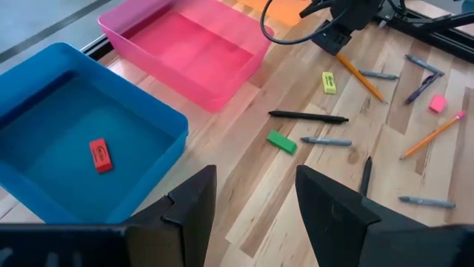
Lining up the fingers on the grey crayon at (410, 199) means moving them 25.6 cm to the right and 16.4 cm down.
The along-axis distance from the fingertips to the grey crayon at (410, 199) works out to 21.7 cm.
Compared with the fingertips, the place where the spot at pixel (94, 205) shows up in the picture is lower.
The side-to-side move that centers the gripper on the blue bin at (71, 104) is 28.1 cm to the left.
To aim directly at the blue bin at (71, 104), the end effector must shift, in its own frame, down.
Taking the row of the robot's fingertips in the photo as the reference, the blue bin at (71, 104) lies above it.
